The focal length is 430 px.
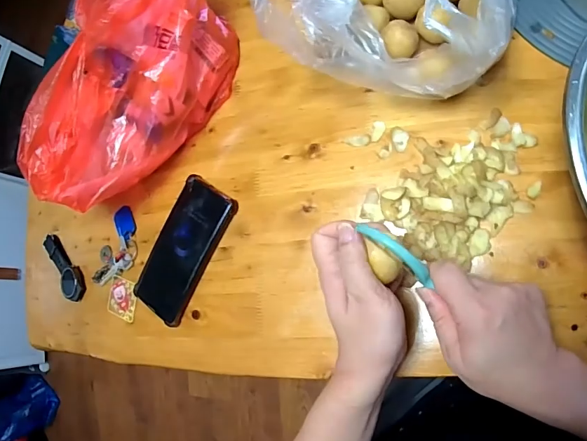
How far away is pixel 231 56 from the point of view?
1.695ft

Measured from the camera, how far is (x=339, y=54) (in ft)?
1.381

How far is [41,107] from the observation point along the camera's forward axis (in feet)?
1.458

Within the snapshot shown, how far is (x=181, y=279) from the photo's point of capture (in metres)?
0.511

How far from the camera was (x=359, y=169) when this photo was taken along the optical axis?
448 mm

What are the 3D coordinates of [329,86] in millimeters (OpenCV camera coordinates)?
(35, -153, 477)

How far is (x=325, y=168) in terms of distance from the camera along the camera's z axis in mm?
462

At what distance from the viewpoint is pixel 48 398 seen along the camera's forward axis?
1.608 m

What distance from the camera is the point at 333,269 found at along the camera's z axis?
1.142 feet

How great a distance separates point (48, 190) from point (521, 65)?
0.570m

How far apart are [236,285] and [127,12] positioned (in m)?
0.329

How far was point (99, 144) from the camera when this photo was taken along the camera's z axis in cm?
48.3

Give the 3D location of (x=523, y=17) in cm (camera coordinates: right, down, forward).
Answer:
(24.0, -23.7, 39.6)

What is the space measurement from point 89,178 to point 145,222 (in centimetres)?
10.2

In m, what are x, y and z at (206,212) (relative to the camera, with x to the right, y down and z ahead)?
(-0.105, -0.011, 0.509)
